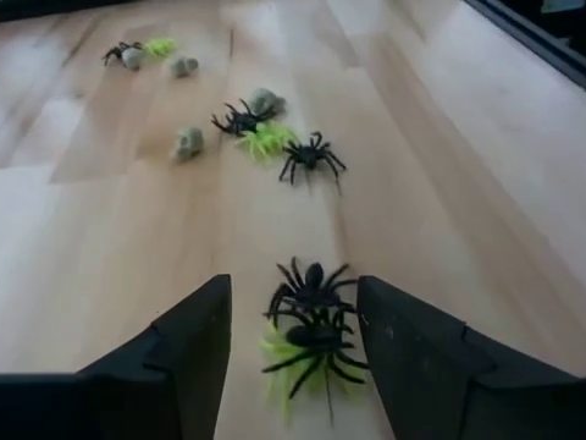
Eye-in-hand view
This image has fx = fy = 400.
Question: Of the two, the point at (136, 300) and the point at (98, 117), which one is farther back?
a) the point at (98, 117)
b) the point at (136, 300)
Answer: a

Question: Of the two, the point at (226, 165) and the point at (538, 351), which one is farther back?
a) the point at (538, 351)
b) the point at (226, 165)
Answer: b

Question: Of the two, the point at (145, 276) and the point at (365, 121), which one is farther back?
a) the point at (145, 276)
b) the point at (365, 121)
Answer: b

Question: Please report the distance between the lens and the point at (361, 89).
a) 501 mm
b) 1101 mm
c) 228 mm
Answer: c

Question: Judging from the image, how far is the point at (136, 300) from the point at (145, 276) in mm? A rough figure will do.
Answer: 10 mm

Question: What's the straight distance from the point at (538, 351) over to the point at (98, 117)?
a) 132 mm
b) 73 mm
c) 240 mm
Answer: c

